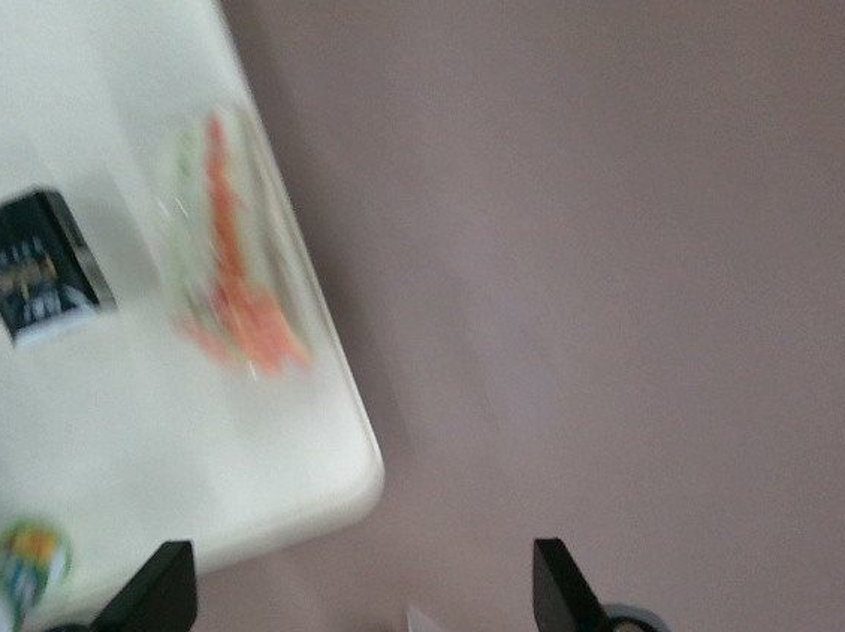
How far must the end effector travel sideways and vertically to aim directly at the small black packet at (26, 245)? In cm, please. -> 19.8 centimetres to the left, then 8.8 centimetres up.
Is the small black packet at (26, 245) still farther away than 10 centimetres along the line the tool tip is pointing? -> Yes.
